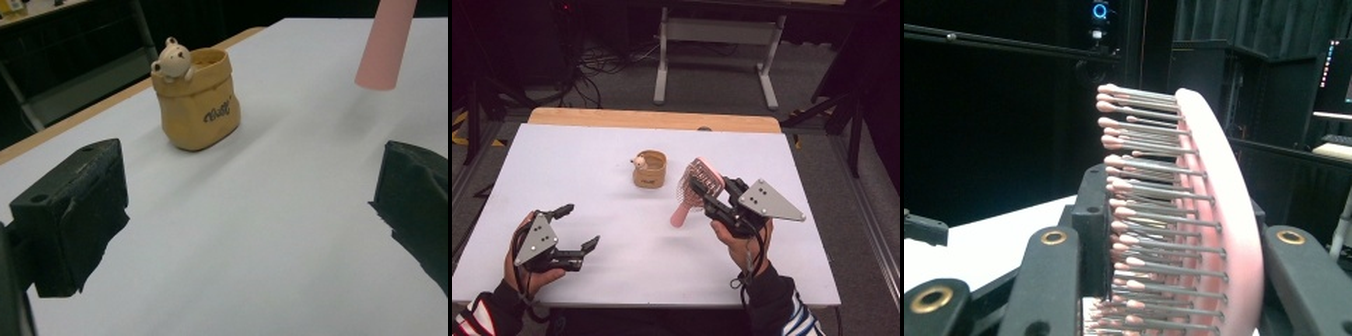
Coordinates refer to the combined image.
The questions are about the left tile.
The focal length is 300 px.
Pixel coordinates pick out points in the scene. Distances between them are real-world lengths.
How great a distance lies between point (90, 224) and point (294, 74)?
1.263ft

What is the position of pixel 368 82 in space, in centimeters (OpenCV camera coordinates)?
(10.9, -6.5, 22.6)

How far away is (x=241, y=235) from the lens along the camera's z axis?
0.214 meters

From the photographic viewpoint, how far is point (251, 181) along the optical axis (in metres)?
0.258

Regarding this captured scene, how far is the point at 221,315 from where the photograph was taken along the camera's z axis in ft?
0.562

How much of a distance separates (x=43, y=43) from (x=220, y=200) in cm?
171.3

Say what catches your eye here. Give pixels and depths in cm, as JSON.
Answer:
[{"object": "small tan pouch-shaped pot", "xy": [199, 101], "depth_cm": 28.1}]

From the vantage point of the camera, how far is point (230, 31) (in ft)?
5.067

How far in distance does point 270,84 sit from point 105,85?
157.2 cm

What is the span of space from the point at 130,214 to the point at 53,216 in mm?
197

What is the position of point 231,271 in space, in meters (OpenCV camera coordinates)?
(0.005, 0.065, 0.193)

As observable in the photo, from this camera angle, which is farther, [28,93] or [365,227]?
[28,93]

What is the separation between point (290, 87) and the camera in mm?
384

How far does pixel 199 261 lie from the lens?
0.669ft

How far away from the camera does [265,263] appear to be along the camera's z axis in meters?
0.192

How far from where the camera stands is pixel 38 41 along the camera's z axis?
1.522 m

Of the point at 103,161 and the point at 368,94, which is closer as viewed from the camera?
the point at 103,161
